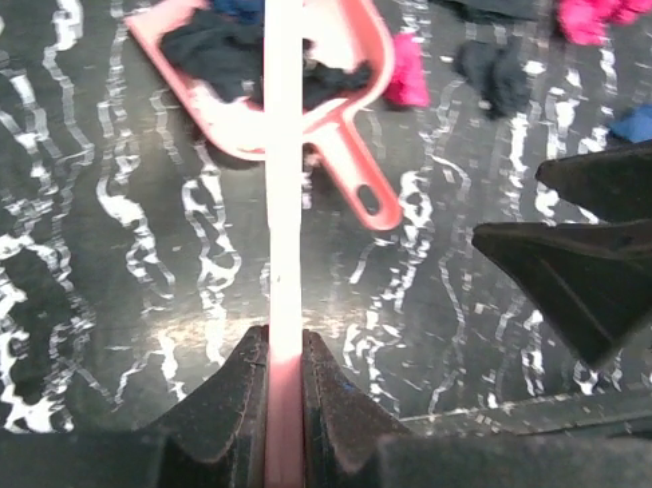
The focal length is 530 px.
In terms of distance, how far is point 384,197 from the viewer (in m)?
0.363

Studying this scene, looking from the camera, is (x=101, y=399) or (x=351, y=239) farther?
(x=351, y=239)

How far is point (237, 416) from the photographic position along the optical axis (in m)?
0.081

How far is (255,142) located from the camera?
1.204ft

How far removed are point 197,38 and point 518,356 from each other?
14.38 inches

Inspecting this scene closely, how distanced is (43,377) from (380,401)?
0.829 ft

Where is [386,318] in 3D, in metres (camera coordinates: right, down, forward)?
(0.047, 0.060, 0.418)

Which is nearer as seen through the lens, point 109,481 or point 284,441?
point 109,481

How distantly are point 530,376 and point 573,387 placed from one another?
53 millimetres

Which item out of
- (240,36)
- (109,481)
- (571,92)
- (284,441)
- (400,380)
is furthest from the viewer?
(571,92)

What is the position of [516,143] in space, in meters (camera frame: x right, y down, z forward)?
(0.156, -0.082, 0.448)

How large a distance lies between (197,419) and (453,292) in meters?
0.380

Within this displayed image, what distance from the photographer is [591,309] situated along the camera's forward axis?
0.219 metres

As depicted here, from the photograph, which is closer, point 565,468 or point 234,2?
point 565,468

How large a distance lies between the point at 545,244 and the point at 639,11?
34.1 cm

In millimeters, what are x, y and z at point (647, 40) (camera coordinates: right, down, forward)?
(282, -178, 488)

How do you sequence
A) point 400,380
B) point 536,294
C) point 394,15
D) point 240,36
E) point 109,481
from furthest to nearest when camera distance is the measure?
point 400,380 → point 394,15 → point 240,36 → point 536,294 → point 109,481

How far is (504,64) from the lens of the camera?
0.419 meters

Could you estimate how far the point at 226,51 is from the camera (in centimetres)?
33.3

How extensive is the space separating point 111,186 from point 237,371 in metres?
0.273

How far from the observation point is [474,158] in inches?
17.13

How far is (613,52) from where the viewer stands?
47.6cm

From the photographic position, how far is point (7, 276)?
320 millimetres
